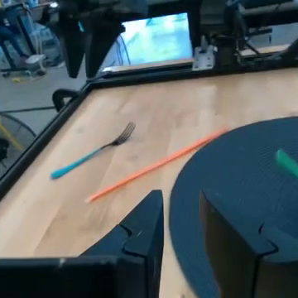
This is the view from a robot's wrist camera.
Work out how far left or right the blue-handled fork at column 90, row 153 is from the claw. 12.7 cm left
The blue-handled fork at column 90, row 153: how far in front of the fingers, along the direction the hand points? 35.9 cm
